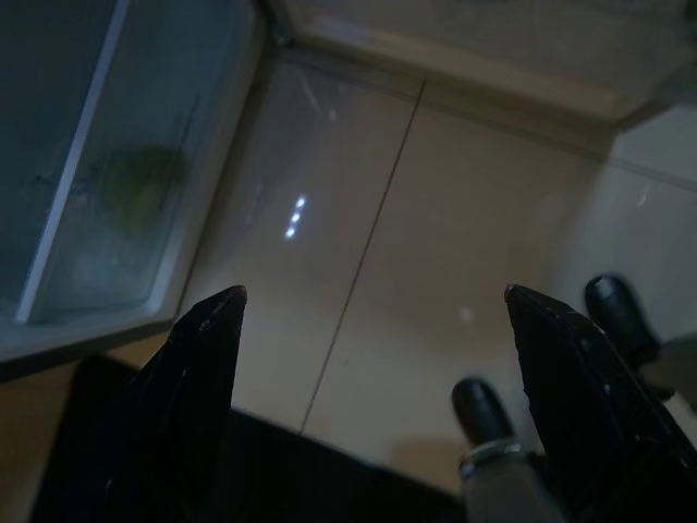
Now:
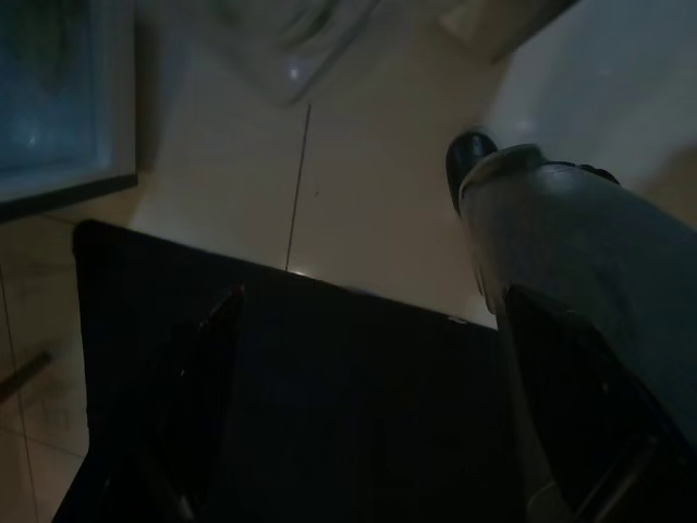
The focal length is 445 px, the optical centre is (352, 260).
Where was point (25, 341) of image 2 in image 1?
out of view
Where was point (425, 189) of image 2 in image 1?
[441, 398]
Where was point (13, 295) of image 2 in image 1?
out of view
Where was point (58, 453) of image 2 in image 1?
out of view
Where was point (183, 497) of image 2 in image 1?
on the gripper
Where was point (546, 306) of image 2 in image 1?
on the gripper
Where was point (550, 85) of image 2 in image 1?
hidden
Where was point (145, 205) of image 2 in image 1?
hidden
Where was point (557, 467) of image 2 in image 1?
on the gripper
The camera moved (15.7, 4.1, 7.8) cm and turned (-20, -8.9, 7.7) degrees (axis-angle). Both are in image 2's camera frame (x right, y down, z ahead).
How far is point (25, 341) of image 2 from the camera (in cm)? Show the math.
Match in image 1: out of view, so can't triangulate
Depth by eye ~ 88.3 cm
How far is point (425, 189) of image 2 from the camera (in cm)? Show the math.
Match in image 1: (441, 398)
Lens distortion: small
Corrected for the turn = (441, 398) rotated by (20, 8.9, -7.7) degrees = (519, 223)
Disparity in x = 519 - 425 = 94 px
Pixels from centre = 519 - 352 = 167 px
Depth = (focal length * move right - pixels from centre * move ahead) / disparity = (445 * 15.7 - 167 * 7.8) / 94 = (6986.5 - 1302.6) / 94 = 5683.9 / 94 = 60.5 cm
